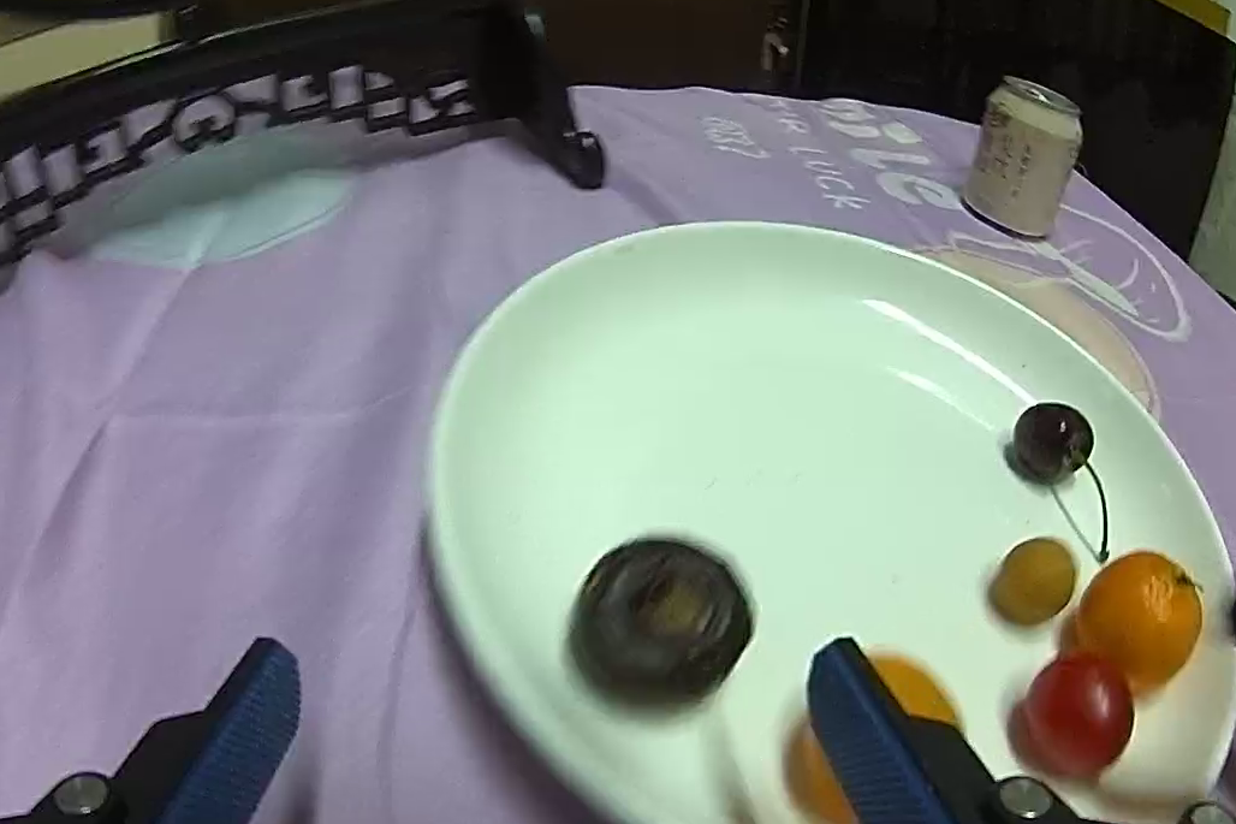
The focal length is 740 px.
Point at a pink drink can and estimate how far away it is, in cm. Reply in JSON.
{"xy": [1027, 158], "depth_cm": 34.5}
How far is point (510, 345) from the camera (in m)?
0.22
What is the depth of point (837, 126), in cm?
47.0
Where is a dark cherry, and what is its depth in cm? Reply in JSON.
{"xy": [1053, 440], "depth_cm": 20.9}
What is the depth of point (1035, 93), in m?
0.34
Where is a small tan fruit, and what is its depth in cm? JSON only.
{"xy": [1029, 581], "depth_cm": 17.5}
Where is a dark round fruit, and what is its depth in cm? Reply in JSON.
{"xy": [663, 621], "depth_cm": 15.4}
